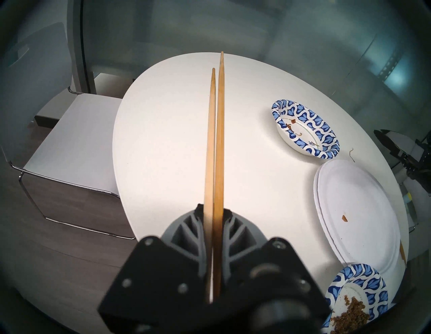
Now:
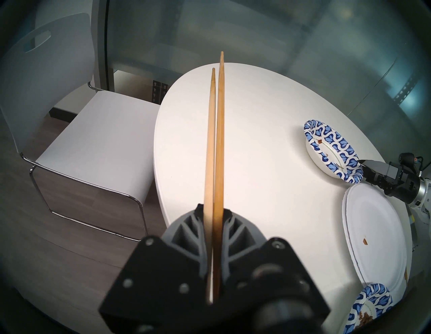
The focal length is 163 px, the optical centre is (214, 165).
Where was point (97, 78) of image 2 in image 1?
[77, 82]
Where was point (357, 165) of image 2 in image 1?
[333, 141]
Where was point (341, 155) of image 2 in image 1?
[316, 133]
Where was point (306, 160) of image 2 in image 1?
[276, 140]
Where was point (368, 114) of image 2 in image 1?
[353, 93]
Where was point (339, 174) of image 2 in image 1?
[309, 150]
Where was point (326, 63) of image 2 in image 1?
[303, 44]
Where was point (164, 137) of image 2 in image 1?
[124, 128]
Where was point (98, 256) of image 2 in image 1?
[94, 257]
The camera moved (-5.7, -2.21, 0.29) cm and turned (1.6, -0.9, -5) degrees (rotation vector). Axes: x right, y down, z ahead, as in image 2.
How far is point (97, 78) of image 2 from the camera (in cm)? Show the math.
Same point in image 1: (77, 82)
Lens distortion: too large to triangulate
Depth ~ 75.1 cm
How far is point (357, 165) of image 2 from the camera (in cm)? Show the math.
Same point in image 1: (333, 141)
Lens distortion: too large to triangulate
Depth ~ 35.7 cm
